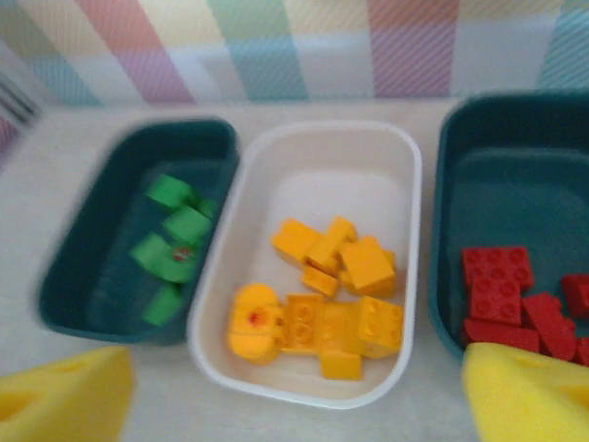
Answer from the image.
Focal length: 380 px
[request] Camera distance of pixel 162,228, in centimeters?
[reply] 43.3 cm.
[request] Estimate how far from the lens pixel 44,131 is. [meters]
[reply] 0.606 m.
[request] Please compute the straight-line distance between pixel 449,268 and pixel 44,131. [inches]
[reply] 24.9 in.
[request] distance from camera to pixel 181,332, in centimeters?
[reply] 32.2 cm.
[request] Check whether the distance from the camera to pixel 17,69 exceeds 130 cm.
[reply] No.
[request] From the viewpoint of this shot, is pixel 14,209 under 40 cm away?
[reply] No.
